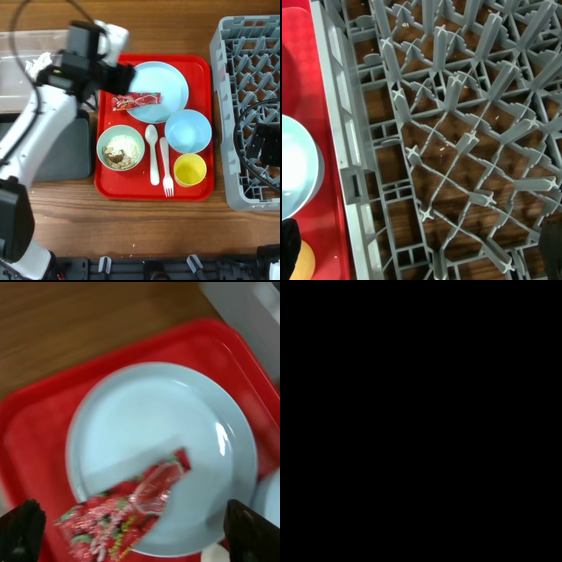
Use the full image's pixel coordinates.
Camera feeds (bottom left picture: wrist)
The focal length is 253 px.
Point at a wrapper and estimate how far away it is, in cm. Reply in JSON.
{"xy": [127, 504], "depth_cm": 21.8}
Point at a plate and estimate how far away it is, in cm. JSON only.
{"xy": [149, 422], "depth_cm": 26.6}
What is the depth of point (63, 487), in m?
0.24
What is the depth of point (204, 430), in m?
0.27
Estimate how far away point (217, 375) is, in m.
0.29
